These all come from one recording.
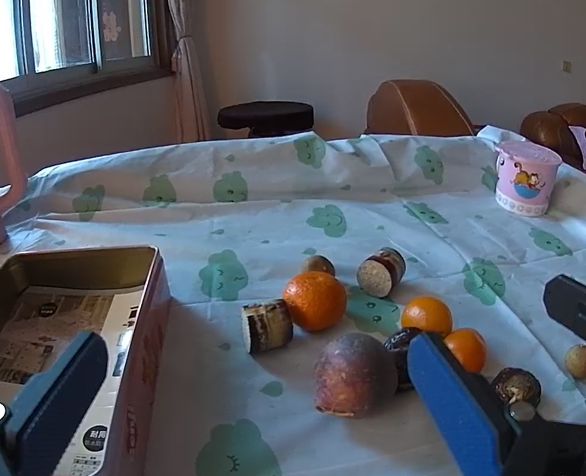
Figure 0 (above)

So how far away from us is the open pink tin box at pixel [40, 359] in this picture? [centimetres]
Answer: 21.1 cm
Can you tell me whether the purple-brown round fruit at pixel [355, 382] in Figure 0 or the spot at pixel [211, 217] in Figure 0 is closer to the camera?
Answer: the purple-brown round fruit at pixel [355, 382] in Figure 0
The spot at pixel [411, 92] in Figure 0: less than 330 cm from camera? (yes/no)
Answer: yes
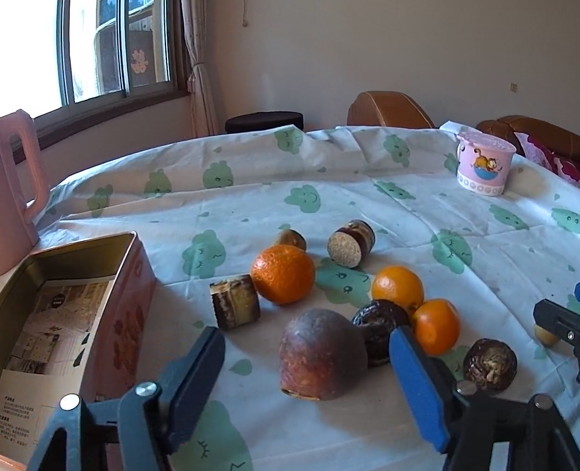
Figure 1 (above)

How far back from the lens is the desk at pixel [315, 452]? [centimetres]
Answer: 11.2 cm
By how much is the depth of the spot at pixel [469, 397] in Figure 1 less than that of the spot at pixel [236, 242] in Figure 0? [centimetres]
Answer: 31.2 cm
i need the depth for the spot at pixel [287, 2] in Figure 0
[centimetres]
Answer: 215.8 cm
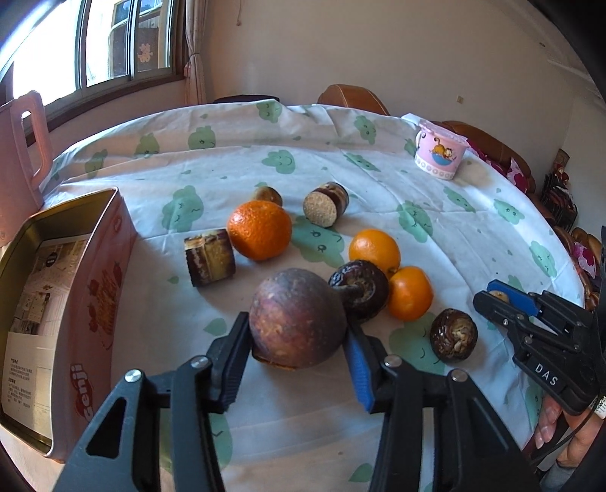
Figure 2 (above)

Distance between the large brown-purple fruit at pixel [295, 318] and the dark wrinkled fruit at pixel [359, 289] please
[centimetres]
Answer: 5.5 cm
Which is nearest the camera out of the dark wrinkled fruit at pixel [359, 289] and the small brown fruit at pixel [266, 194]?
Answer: the dark wrinkled fruit
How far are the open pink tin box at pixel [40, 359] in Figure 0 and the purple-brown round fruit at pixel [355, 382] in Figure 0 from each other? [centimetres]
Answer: 22.1 cm
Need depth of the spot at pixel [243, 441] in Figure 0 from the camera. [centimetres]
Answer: 17.6 cm
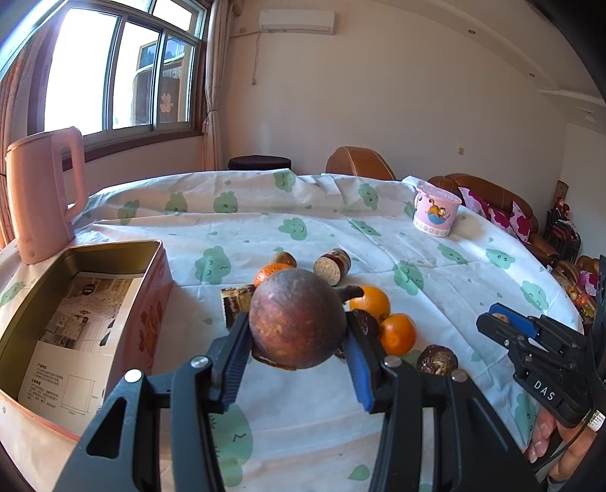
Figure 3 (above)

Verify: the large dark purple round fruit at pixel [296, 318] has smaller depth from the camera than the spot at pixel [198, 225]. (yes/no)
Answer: yes
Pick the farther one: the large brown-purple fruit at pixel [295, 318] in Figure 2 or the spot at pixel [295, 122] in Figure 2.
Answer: the spot at pixel [295, 122] in Figure 2
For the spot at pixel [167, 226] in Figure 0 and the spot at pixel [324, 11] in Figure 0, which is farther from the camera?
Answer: the spot at pixel [324, 11] in Figure 0
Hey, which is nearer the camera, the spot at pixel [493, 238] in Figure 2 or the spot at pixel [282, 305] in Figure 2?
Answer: the spot at pixel [282, 305] in Figure 2
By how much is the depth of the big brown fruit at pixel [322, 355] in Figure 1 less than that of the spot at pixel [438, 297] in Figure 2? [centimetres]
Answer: 3.5 cm
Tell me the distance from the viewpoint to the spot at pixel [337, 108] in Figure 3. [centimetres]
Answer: 205.6 cm
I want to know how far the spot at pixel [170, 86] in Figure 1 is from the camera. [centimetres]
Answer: 191.4 cm
